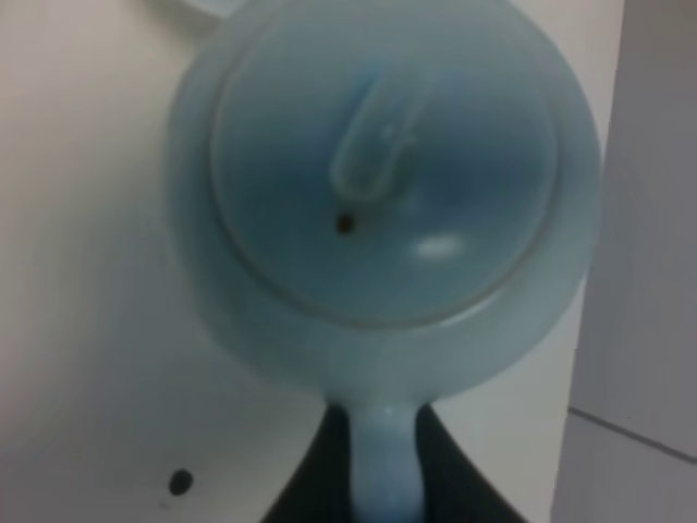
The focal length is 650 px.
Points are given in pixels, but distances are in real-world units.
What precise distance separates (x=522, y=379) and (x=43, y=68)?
8.84 inches

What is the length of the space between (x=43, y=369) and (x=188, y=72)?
93 millimetres

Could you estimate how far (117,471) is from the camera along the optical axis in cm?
20.2

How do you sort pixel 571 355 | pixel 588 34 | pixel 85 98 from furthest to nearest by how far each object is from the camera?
1. pixel 571 355
2. pixel 588 34
3. pixel 85 98

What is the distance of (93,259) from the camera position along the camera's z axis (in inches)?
7.27

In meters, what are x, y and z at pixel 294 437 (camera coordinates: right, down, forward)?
(-0.019, 0.061, 0.235)

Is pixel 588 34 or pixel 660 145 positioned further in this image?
pixel 660 145

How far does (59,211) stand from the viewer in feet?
0.582

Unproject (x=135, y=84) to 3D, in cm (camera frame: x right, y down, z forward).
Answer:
(-5.8, -5.0, 18.2)

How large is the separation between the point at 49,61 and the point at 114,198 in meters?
0.038

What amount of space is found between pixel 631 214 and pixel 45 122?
295 millimetres

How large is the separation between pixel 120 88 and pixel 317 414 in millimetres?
128

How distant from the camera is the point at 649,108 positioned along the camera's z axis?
1.127ft

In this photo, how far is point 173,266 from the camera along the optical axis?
0.197 meters

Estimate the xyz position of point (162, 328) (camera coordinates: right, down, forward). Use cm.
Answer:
(-5.6, 1.9, 20.0)

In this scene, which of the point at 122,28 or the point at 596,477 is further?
the point at 596,477

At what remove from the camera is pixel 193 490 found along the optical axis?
0.713 ft

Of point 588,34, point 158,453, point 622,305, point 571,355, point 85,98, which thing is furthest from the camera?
point 622,305

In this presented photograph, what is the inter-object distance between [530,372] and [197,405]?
156 mm

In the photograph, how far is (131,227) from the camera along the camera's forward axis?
0.619ft

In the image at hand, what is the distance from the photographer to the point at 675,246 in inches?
13.59

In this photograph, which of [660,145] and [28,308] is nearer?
[28,308]

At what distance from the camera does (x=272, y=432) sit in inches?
9.03
